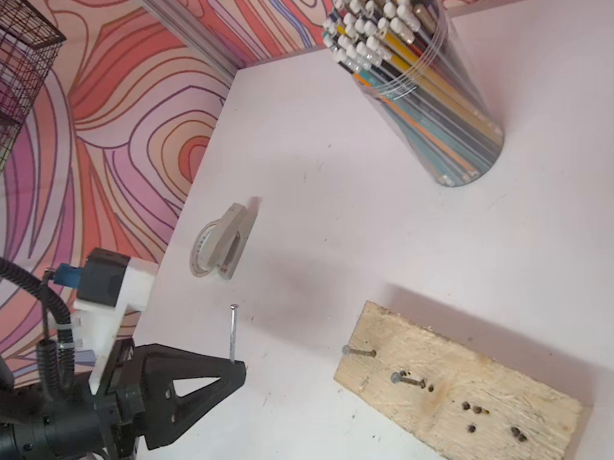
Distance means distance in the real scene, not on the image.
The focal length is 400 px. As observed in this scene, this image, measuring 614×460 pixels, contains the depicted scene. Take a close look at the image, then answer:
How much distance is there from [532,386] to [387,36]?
9.78 inches

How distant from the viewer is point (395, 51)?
0.966 feet

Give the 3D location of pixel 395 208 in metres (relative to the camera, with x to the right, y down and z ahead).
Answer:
(0.103, -0.021, 0.461)

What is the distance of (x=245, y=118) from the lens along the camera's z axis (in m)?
0.77

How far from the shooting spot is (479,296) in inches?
13.78

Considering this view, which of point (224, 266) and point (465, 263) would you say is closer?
point (465, 263)

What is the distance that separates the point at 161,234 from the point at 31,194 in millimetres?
198

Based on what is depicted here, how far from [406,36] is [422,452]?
312 mm

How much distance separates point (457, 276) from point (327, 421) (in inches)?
7.77

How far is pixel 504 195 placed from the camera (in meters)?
0.37

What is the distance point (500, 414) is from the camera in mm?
264

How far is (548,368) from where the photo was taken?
0.939 feet

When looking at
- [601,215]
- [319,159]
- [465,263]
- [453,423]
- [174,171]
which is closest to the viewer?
[453,423]

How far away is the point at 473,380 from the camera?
287 millimetres

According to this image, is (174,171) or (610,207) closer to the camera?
(610,207)

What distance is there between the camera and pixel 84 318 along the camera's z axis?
31.2 centimetres

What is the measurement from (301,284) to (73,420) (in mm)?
273

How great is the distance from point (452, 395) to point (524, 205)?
7.01 inches

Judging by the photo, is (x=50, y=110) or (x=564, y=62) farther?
(x=50, y=110)

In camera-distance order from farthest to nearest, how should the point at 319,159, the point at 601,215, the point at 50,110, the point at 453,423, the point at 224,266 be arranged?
the point at 50,110 → the point at 224,266 → the point at 319,159 → the point at 601,215 → the point at 453,423

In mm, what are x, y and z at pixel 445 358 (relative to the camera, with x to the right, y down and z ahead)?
(114, 98, 309)

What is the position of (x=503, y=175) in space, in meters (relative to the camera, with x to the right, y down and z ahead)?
(0.193, -0.049, 0.380)

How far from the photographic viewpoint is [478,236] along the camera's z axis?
37.4 cm
